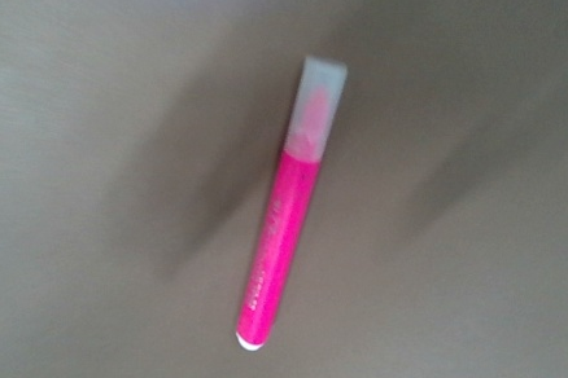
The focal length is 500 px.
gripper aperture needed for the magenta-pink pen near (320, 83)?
1.5cm
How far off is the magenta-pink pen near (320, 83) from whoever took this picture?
18.3cm
